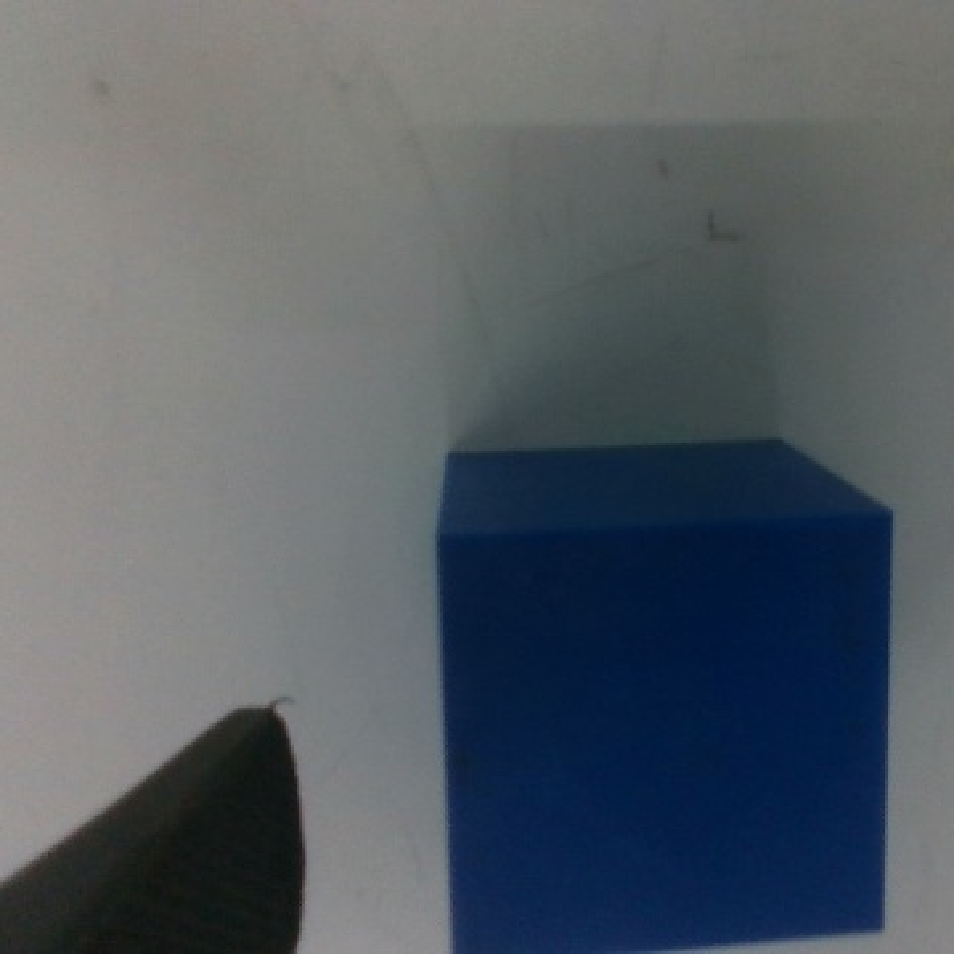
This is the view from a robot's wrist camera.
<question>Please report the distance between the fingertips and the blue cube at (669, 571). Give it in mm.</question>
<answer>24 millimeters</answer>
